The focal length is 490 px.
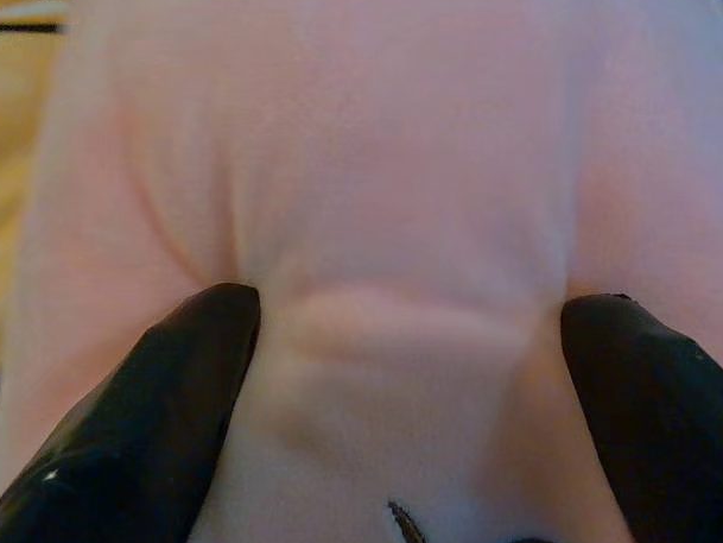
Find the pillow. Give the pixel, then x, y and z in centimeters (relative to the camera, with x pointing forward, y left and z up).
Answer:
(375, 162), at (8.6, -0.3, 1.9)

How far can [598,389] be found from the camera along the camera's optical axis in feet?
0.261

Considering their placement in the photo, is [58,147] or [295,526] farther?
[58,147]

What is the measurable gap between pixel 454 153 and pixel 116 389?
2.56 inches

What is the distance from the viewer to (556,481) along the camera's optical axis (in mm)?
83

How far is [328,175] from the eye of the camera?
3.46 inches

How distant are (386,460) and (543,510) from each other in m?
0.028

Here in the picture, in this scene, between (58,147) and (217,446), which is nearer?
(217,446)

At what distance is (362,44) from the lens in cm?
8.7

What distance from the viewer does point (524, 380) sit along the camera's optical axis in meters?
0.088

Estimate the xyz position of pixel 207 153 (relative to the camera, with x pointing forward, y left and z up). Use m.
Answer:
(0.097, 0.031, 0.023)

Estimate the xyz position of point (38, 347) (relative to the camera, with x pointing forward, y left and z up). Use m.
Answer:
(0.101, 0.066, -0.016)

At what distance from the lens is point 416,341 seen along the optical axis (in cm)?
8.5

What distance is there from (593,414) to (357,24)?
0.079 m

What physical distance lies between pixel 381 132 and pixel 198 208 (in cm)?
4.1

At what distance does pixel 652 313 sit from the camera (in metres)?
0.096

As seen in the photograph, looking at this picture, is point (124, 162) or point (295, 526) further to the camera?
point (124, 162)

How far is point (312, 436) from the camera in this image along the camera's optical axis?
82 millimetres
